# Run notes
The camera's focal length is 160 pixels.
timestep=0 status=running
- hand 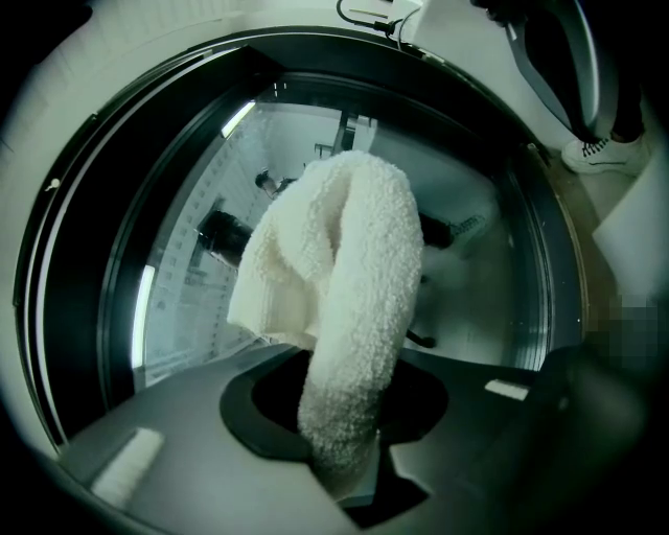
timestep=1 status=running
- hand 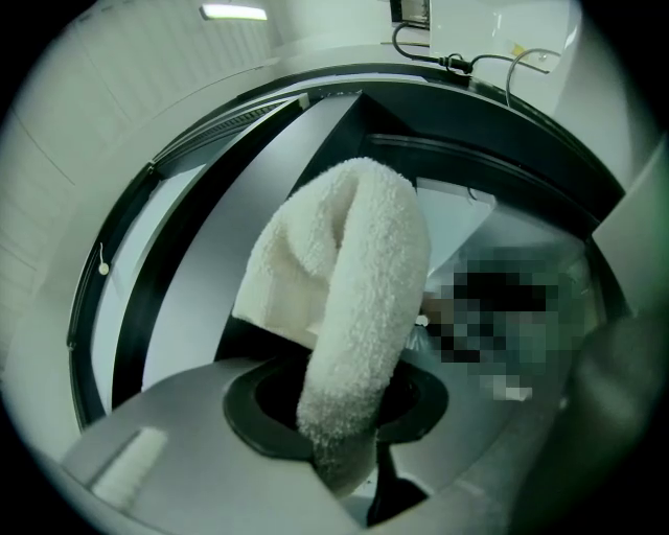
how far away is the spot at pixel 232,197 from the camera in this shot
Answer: Estimated at 3.7 inches.
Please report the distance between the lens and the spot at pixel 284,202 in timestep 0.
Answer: That's 3.3 inches.
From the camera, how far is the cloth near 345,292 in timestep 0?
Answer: Estimated at 2.7 inches.
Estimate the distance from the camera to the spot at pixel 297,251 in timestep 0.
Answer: About 3.1 inches.
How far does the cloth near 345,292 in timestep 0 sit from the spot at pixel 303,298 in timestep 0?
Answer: Close to 1.1 inches.
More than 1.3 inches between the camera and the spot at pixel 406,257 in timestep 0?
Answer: Yes.
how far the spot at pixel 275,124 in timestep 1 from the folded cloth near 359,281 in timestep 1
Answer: Best guess: 9.0 inches.
